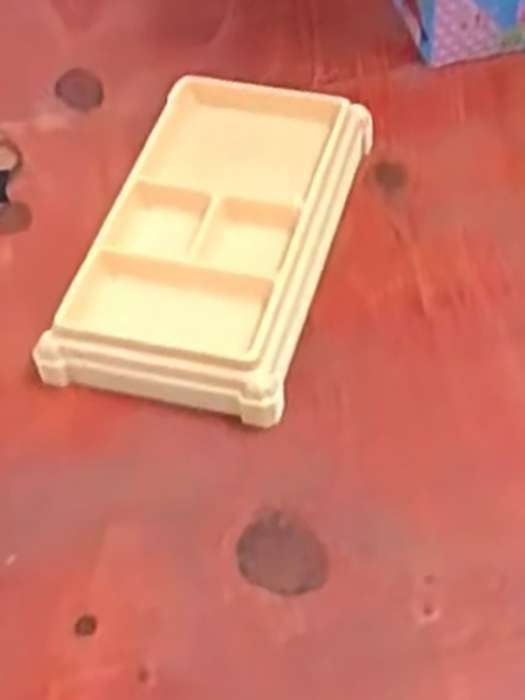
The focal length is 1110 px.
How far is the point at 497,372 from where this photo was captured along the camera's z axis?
0.375m

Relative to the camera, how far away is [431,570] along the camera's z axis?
328 millimetres

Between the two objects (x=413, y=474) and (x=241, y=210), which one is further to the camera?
(x=241, y=210)

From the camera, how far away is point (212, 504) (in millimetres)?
347

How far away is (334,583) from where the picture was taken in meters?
0.330

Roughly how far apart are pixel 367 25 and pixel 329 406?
0.212 metres

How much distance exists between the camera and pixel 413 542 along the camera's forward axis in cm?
33.3

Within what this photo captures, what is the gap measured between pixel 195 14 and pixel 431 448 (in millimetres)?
254

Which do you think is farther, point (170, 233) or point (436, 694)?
point (170, 233)

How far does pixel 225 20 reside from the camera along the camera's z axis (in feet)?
1.654

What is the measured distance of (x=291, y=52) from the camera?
1.587 feet

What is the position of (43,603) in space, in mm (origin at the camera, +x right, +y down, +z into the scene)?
(-62, 72, 333)

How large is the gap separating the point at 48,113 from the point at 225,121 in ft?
0.290

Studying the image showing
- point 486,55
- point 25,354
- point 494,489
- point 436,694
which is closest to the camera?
point 436,694

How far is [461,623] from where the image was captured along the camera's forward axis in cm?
31.9

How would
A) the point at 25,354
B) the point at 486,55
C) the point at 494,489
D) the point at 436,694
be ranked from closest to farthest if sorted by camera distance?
the point at 436,694
the point at 494,489
the point at 25,354
the point at 486,55

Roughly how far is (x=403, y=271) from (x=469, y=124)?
8.9 centimetres

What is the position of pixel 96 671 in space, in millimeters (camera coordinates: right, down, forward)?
(-45, 88, 319)

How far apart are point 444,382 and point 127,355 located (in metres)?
0.105

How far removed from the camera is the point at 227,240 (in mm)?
397

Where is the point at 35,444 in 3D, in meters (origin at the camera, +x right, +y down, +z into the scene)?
(-0.072, 0.030, 0.369)

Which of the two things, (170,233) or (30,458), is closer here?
(30,458)

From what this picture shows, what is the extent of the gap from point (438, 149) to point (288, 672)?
0.739 ft
